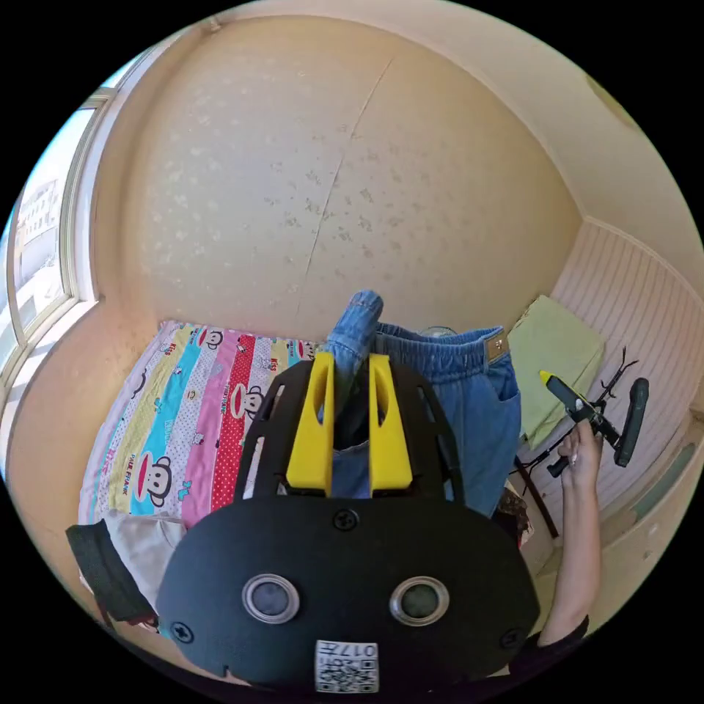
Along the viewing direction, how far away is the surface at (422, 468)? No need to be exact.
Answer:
I'd say 6 cm.
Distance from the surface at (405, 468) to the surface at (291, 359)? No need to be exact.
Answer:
That's roughly 115 cm.
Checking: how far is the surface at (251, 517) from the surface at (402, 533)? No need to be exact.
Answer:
Just about 4 cm.
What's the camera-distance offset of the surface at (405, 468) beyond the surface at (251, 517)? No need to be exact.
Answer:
The gap is 2 cm.
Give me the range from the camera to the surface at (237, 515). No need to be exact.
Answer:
Maybe 4 cm.
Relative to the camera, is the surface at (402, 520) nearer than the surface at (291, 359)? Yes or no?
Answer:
Yes.
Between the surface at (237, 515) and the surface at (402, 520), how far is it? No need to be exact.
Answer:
About 5 cm apart.
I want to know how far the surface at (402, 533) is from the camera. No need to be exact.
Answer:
The depth is 4 cm.
